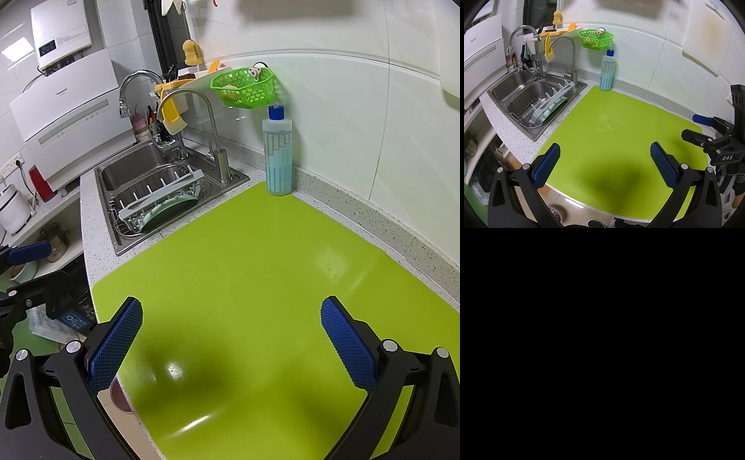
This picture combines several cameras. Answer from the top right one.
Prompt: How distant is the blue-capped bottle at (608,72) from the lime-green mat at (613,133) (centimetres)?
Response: 27.4 cm

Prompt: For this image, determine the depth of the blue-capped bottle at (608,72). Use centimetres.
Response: 46.8 cm

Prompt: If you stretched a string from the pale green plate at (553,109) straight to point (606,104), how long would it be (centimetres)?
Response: 22.6 cm

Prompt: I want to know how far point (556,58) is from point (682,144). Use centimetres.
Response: 85.5 cm

